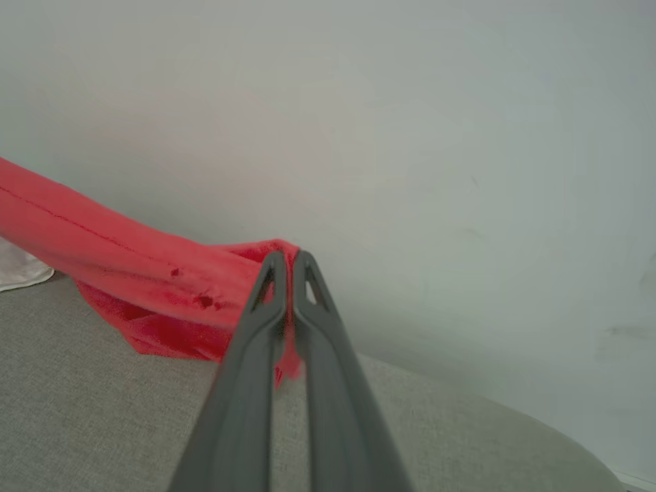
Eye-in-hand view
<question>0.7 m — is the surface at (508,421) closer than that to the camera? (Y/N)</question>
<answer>Y</answer>
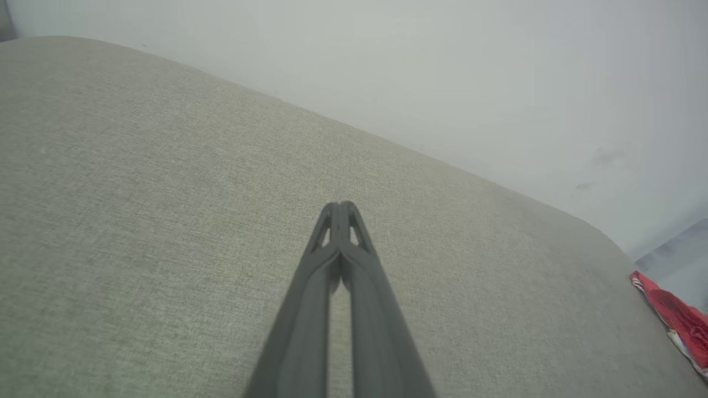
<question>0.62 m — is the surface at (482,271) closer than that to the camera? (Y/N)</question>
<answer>Y</answer>
